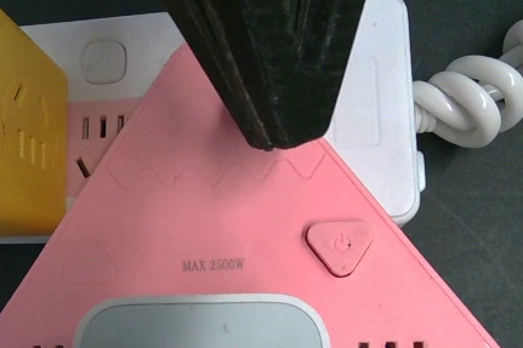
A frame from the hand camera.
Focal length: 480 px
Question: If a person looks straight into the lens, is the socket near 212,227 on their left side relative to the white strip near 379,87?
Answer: No.

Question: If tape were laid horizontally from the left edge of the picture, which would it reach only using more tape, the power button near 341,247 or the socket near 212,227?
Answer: The power button.

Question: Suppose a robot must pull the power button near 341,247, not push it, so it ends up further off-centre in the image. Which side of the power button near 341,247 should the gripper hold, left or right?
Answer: Right.

